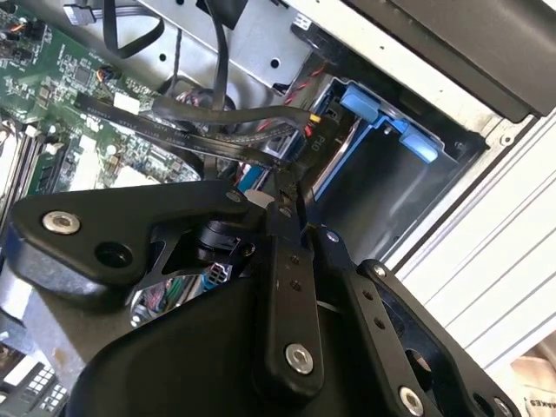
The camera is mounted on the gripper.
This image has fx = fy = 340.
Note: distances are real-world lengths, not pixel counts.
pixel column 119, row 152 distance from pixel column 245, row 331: 277 mm
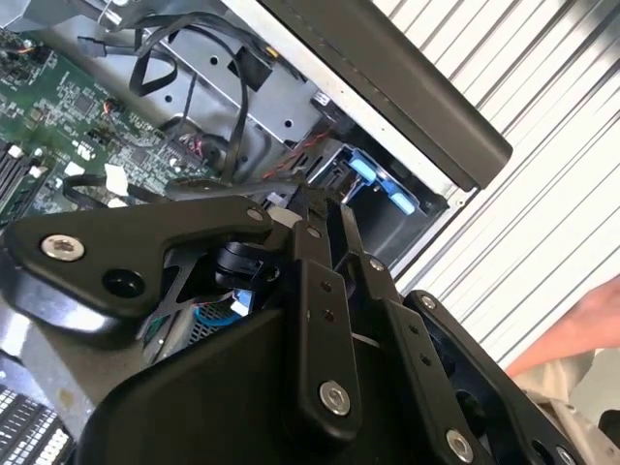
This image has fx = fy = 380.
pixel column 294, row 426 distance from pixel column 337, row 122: 185 mm
